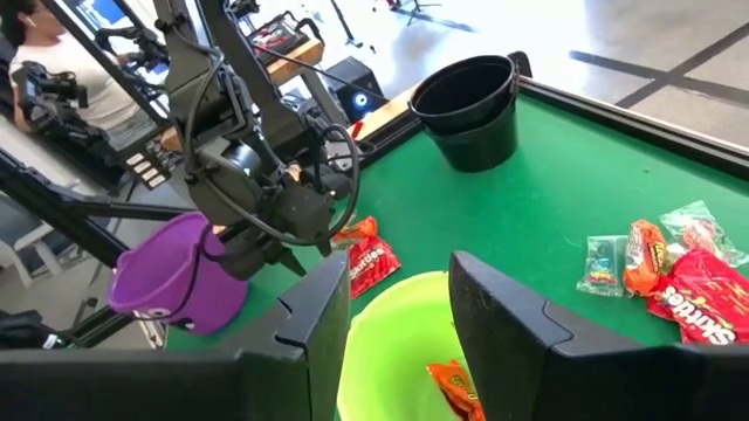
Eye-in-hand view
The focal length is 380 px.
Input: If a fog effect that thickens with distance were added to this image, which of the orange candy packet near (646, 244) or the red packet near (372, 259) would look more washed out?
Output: the red packet
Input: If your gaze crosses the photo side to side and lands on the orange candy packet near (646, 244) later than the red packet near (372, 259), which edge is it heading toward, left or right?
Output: right
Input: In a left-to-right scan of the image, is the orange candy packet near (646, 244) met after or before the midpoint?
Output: after
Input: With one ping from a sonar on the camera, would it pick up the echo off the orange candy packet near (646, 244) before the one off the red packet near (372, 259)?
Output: yes
